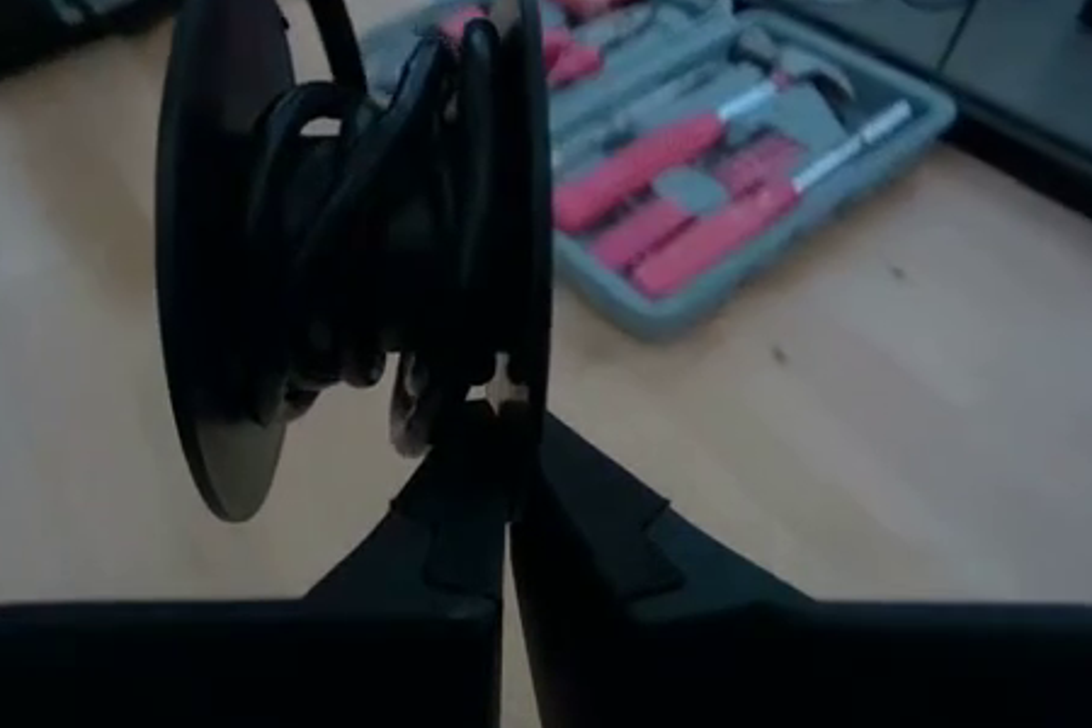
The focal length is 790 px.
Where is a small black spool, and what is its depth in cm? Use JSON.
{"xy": [353, 241], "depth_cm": 10.4}
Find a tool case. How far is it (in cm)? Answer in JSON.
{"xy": [670, 76], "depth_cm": 40.7}
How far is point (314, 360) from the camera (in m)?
0.108
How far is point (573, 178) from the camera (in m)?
0.365
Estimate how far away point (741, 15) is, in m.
0.428
